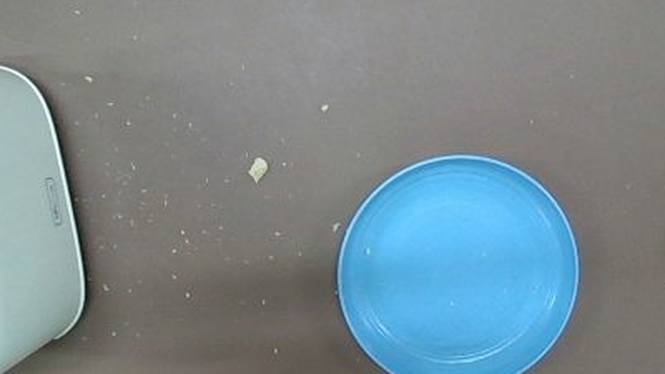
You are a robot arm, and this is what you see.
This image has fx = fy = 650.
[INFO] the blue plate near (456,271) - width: 8 in
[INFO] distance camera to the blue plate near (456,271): 22 in
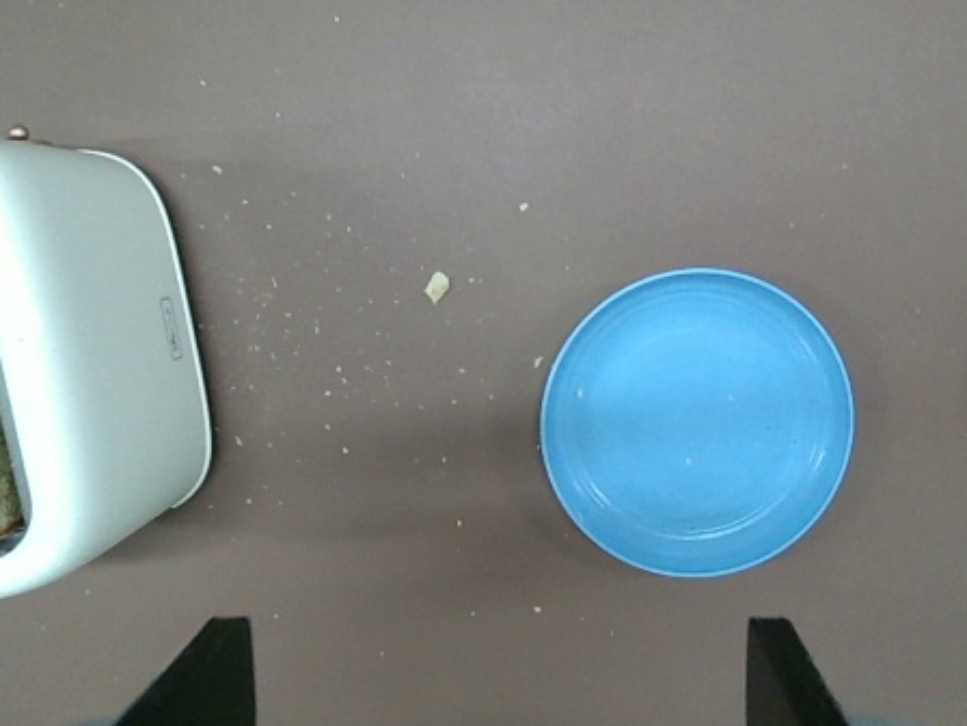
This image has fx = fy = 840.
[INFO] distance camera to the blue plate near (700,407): 22 in
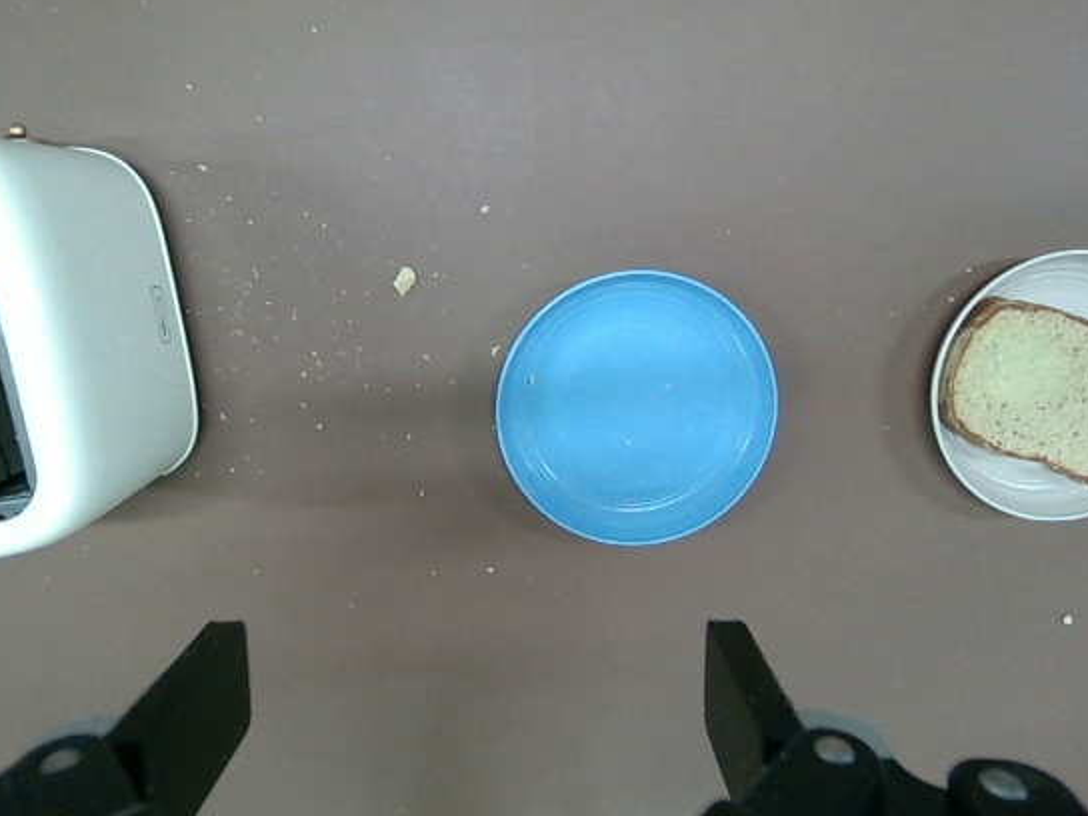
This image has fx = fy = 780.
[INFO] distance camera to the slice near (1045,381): 22 in
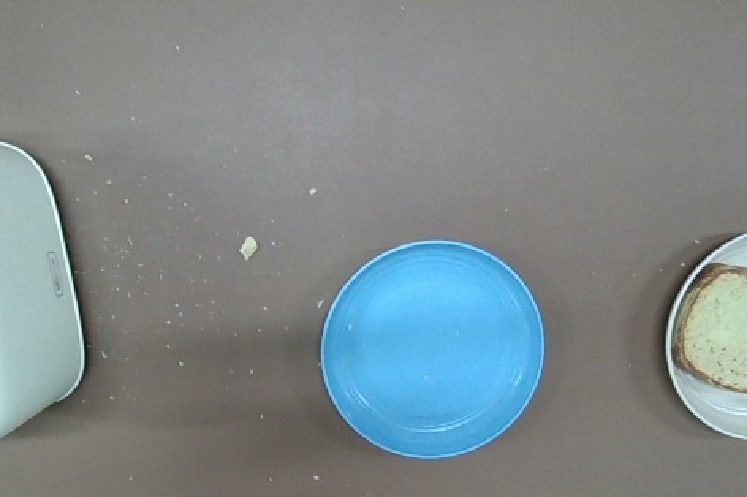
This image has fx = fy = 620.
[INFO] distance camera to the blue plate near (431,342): 22 in
